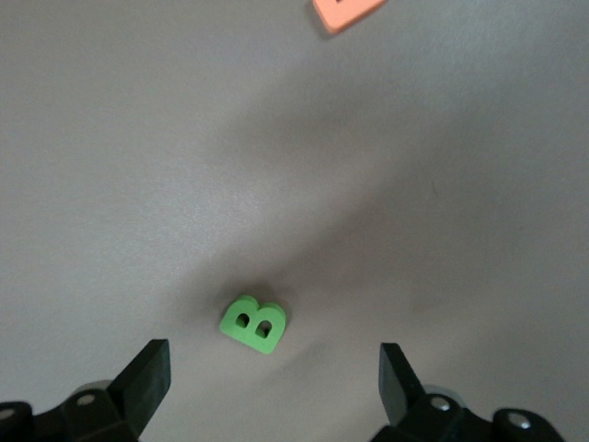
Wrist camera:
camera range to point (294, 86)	17 centimetres
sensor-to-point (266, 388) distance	20 centimetres
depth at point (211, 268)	19 centimetres
